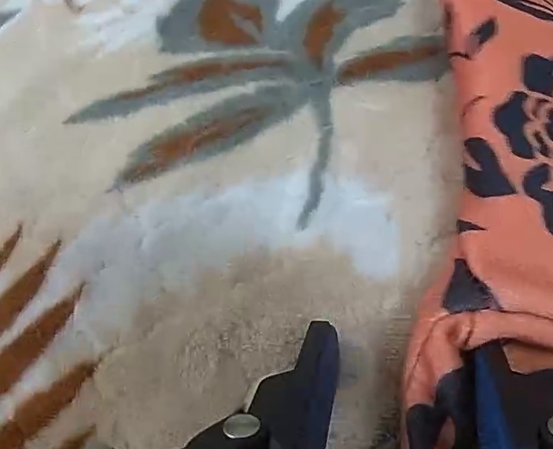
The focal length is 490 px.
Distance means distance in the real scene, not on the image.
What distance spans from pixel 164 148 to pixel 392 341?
101 millimetres

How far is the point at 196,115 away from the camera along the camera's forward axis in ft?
0.574

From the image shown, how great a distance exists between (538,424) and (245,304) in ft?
0.269

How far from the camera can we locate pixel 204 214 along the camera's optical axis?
150mm

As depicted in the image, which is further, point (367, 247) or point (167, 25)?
point (167, 25)

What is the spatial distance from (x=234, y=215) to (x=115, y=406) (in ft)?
0.221

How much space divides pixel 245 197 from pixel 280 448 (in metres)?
0.089

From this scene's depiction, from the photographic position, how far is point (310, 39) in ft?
0.641

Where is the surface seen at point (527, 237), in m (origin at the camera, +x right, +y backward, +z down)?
(0.065, -0.114, 0.004)

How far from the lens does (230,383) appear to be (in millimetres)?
121

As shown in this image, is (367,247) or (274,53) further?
(274,53)

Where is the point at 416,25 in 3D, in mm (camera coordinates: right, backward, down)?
(60, -198, -90)

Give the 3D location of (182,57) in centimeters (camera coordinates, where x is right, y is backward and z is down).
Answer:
(-4.2, -19.6, -6.9)

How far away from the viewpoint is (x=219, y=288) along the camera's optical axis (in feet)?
0.445

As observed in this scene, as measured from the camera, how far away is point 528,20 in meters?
0.159

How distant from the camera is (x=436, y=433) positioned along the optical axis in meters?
0.097

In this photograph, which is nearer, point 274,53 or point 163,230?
point 163,230

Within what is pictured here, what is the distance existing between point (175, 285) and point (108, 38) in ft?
0.457

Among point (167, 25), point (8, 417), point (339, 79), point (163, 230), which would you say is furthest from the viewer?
point (167, 25)

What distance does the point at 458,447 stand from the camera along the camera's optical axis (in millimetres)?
94

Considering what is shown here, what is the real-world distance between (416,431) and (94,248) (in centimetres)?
10.8

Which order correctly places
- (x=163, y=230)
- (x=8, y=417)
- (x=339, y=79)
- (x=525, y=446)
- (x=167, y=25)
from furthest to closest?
(x=167, y=25), (x=339, y=79), (x=163, y=230), (x=8, y=417), (x=525, y=446)

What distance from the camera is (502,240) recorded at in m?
0.115
